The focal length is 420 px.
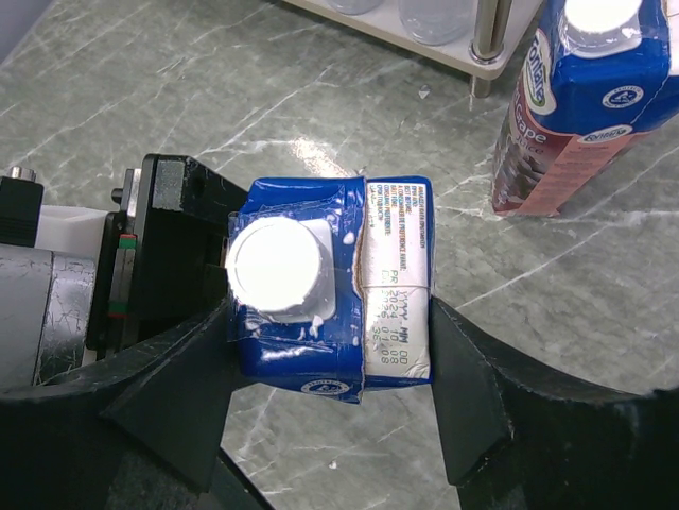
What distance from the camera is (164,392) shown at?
3.38 inches

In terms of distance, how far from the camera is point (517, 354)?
0.092 meters

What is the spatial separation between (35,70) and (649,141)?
29.16 inches

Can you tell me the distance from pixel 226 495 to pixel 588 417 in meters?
0.455

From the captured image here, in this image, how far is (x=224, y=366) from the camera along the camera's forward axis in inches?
4.87

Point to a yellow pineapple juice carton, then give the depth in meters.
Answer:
(350, 276), 0.131 meters

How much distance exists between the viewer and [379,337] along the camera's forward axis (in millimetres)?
129

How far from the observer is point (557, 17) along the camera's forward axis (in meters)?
0.192

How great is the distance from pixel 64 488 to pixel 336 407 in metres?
0.367

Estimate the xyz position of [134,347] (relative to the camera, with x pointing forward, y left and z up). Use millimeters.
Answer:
(96, 49, -22)

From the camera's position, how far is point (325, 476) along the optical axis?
400mm

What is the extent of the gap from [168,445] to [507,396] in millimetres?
69

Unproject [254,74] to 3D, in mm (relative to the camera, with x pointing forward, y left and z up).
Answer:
(485, 109, 207)

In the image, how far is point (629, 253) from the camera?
0.372 meters

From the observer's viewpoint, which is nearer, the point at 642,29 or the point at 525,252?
the point at 642,29

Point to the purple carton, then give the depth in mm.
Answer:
(578, 105), 200 mm

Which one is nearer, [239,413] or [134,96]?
[239,413]

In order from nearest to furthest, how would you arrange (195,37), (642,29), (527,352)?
(642,29)
(527,352)
(195,37)

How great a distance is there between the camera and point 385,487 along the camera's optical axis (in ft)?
1.270

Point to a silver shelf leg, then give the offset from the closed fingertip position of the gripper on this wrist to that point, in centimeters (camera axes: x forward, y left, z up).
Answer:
[486,27], offset (17.6, -11.5, 19.6)
